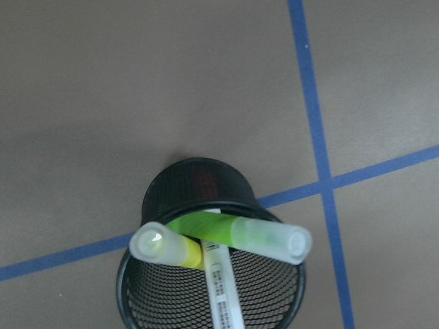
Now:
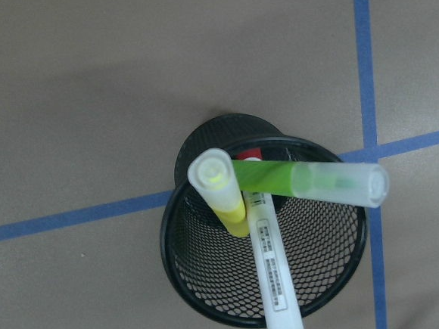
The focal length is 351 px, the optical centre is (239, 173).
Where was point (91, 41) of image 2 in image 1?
[56, 102]
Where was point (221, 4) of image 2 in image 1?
[174, 62]
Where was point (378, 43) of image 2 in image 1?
[324, 86]
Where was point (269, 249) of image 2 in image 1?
[221, 292]
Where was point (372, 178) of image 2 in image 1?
[292, 238]
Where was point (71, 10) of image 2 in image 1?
[35, 76]
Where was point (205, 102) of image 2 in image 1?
[166, 149]
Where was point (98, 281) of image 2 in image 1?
[77, 318]
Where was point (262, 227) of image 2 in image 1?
[215, 271]
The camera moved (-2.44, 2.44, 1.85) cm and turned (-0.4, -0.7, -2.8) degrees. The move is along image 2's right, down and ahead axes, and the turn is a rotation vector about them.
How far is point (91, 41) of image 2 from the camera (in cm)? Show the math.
Same point in image 1: (56, 102)
Lens distortion: small
Without the rotation = (56, 102) rotated by (0.4, 0.7, 2.8) degrees = (65, 91)
Shift in y = 91 − 41 = 50 px
Pixels from centre = 91 − 173 = -82 px
Depth = (focal length × move down − pixels from centre × move ahead) ÷ shift = (351 × 2.44 − (-82) × 1.85) ÷ 50 = (856.44 − (-151.7)) ÷ 50 = 1008.14 ÷ 50 = 20.2 cm
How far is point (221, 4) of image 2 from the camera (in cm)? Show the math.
Same point in image 1: (174, 62)
Lens distortion: small
Without the rotation = (174, 62) rotated by (0.4, 0.7, 2.8) degrees = (184, 57)
Shift in y = 57 − 4 = 53 px
Pixels from centre = 57 − 173 = -116 px
Depth = (focal length × move down − pixels from centre × move ahead) ÷ shift = (351 × 2.44 − (-116) × 1.85) ÷ 53 = (856.44 − (-214.6)) ÷ 53 = 1071.04 ÷ 53 = 20.2 cm
